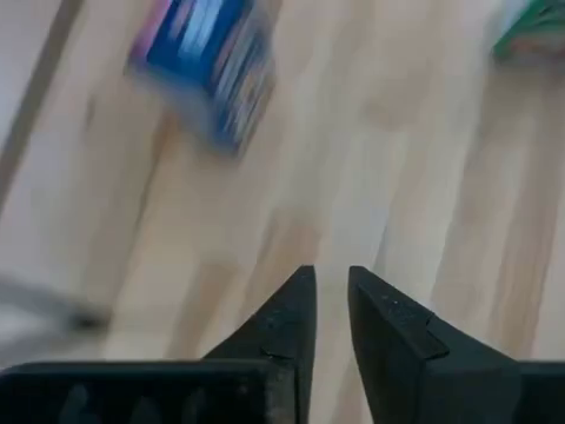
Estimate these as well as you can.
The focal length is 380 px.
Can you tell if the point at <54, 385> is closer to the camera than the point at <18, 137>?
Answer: Yes
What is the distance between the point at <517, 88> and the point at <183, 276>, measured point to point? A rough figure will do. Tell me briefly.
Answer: The real-world distance between the point at <517, 88> and the point at <183, 276> is approximately 30 centimetres.
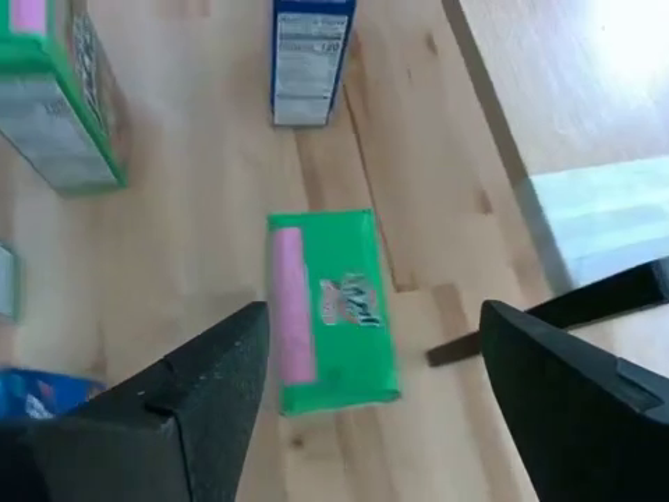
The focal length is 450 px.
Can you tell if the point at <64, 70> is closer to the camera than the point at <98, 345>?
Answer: Yes
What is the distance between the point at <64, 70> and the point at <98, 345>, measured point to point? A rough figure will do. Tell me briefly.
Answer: The real-world distance between the point at <64, 70> and the point at <98, 345> is approximately 15 centimetres.
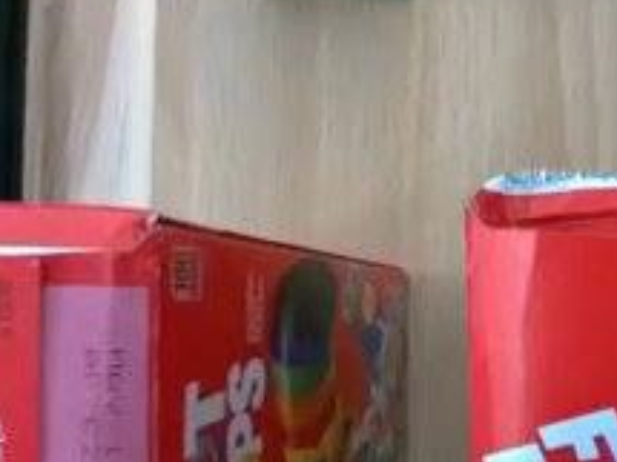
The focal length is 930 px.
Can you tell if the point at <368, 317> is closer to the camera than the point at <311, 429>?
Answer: No
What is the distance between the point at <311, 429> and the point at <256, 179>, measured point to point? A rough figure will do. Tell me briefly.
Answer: The real-world distance between the point at <311, 429> and the point at <256, 179> is approximately 10 centimetres.
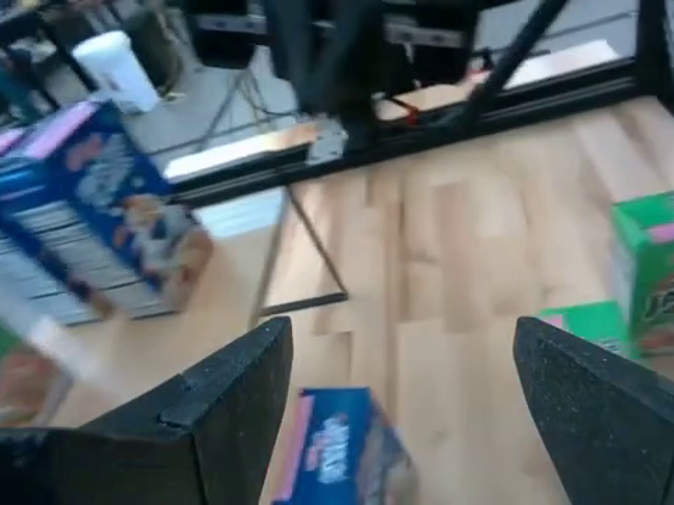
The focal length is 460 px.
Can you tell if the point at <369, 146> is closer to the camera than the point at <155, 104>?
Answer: Yes
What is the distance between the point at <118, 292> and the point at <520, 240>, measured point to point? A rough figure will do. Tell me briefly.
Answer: The real-world distance between the point at <118, 292> and the point at <520, 240> is approximately 35 centimetres.
